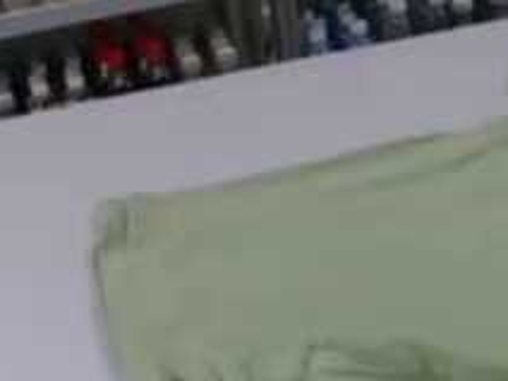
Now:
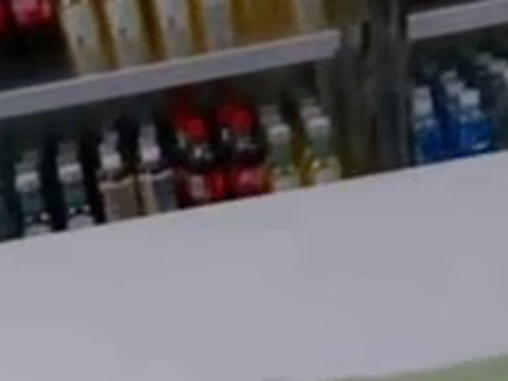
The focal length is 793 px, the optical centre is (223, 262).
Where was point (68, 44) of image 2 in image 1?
out of view
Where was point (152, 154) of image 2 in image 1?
[77, 83]
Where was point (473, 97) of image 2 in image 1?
[362, 26]
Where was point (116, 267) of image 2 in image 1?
[38, 138]
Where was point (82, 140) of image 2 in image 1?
[13, 71]
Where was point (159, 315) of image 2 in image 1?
[68, 164]
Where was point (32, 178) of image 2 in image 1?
out of view
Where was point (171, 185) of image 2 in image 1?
hidden
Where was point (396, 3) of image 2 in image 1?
out of view
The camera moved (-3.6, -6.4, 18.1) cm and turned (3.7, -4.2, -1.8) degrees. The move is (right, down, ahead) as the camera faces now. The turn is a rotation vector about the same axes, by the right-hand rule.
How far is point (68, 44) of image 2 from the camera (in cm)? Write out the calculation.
Match in image 1: out of view, so can't triangulate
Depth by eye: about 128.2 cm
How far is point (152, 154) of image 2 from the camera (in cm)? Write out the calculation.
Match in image 1: (77, 83)
Lens distortion: small
Corrected for the turn = (77, 83) rotated by (-3.7, 4.2, 1.8) degrees = (143, 134)
Shift in y = 134 - 154 = -20 px
Pixels from centre = 134 - 262 = -128 px
Depth = (focal length * move down - pixels from centre * move ahead) / shift = (793 * (-6.4) - (-128) * 18.1) / (-20) = (-5075.2 - (-2316.8)) / (-20) = -2758.4 / (-20) = 137.9 cm
